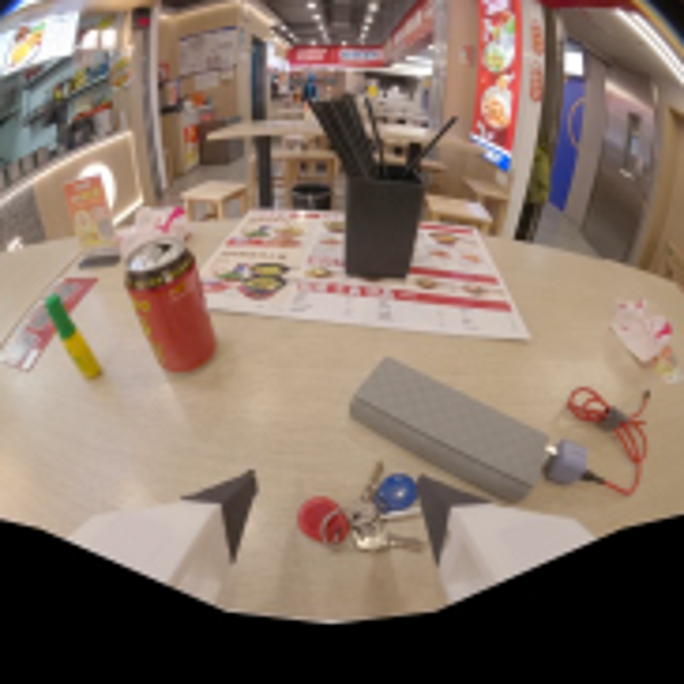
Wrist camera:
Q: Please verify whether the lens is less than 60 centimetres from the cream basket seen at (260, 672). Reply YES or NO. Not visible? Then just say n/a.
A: n/a
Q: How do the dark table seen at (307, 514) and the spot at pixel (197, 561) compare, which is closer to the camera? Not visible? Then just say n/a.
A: n/a
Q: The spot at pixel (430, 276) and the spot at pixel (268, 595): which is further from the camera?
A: spot at pixel (430, 276)
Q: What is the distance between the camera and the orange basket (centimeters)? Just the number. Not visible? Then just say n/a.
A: n/a
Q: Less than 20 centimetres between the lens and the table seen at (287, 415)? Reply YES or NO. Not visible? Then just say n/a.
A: NO
